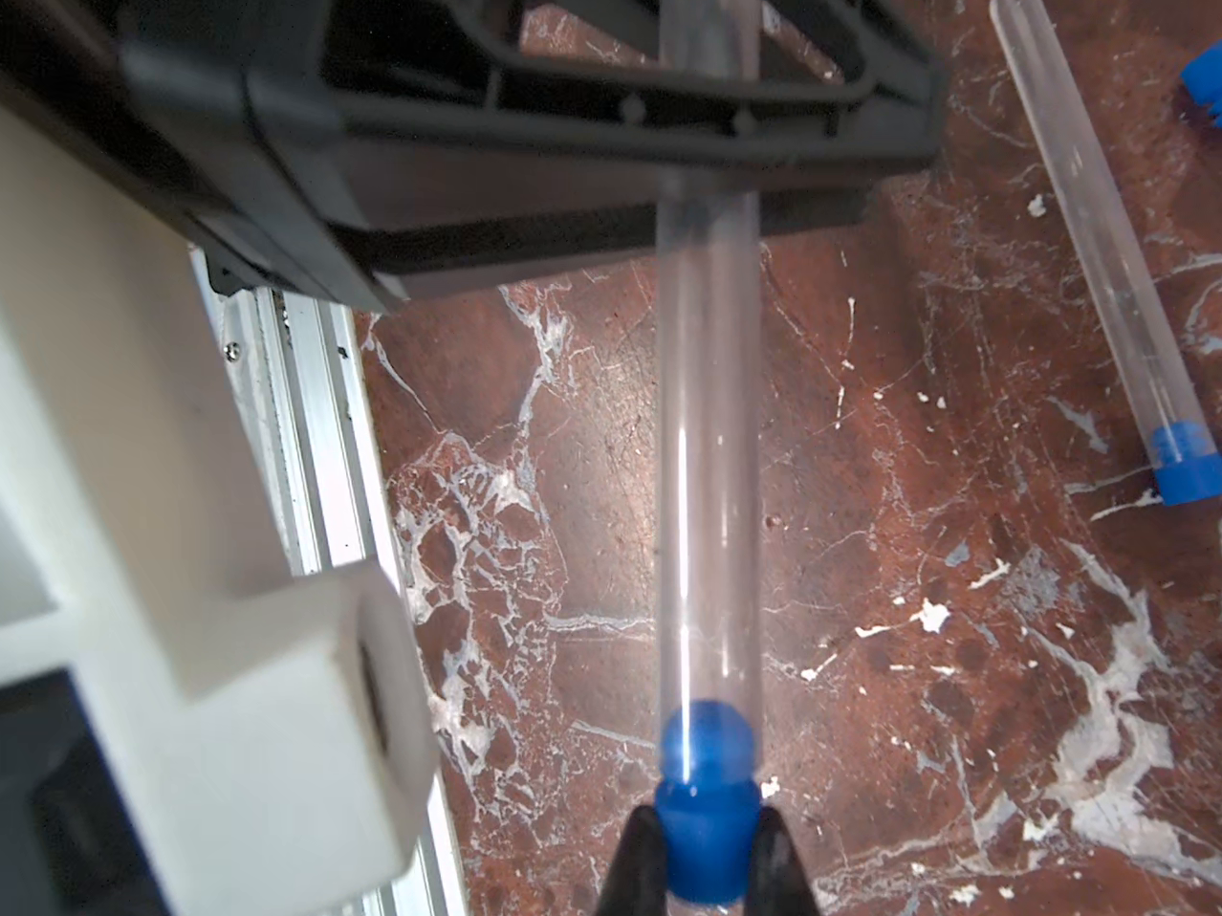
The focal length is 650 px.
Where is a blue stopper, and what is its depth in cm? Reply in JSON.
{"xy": [705, 804], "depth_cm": 8.6}
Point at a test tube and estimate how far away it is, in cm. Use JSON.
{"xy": [1189, 466], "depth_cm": 17.7}
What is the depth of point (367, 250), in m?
0.090
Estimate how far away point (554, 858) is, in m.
0.262
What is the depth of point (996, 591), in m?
0.206
